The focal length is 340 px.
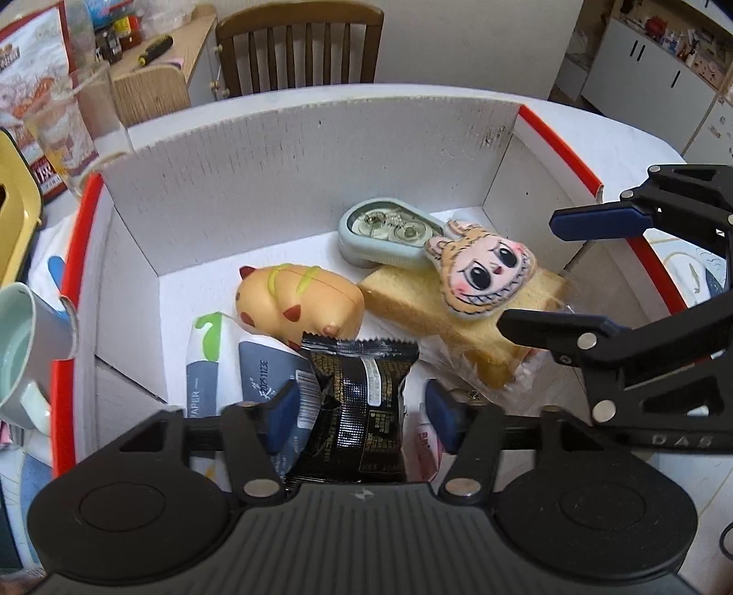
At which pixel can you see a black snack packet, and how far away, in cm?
(362,407), 13.5 cm

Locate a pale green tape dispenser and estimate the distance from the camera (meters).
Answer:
(384,233), 0.214 meters

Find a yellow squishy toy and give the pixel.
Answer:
(298, 307)

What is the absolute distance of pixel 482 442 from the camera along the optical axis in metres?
0.076

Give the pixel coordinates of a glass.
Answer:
[73, 132]

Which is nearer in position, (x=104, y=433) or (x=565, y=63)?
(x=104, y=433)

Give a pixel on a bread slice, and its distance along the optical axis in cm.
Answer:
[434, 311], 17.5 cm

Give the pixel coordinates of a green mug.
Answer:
(18, 348)

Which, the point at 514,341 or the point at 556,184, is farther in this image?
the point at 556,184

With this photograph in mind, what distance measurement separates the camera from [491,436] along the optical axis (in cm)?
7.9

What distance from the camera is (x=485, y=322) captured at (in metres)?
0.162

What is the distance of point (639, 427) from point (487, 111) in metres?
0.208

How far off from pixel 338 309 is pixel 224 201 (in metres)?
0.103

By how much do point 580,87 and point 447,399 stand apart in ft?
10.051

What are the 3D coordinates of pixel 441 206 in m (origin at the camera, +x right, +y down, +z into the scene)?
(0.064, -0.080, 0.268)

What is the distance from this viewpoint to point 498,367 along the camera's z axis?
152mm

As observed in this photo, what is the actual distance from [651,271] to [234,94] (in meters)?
1.018

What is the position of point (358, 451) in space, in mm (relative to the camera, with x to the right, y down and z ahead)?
(-2, 59, 129)

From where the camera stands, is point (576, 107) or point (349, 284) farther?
point (576, 107)

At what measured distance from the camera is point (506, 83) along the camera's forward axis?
41.74 inches

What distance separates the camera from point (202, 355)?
0.141 m

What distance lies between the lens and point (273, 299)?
17.7 centimetres

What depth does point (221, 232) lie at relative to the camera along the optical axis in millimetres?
217
